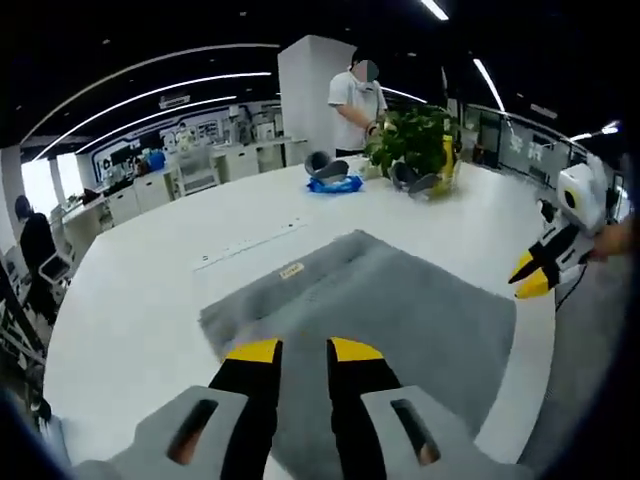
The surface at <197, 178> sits 7.1 ft from the camera.
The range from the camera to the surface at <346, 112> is 4.4 ft.
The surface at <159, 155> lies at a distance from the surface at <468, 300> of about 11.8 ft.
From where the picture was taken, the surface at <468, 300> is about 0.8 ft away.
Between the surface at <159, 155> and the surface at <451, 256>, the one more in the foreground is the surface at <451, 256>.
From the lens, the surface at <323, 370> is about 0.6 ft away.
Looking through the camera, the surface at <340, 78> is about 4.2 ft away.
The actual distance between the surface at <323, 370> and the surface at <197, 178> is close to 8.4 ft.
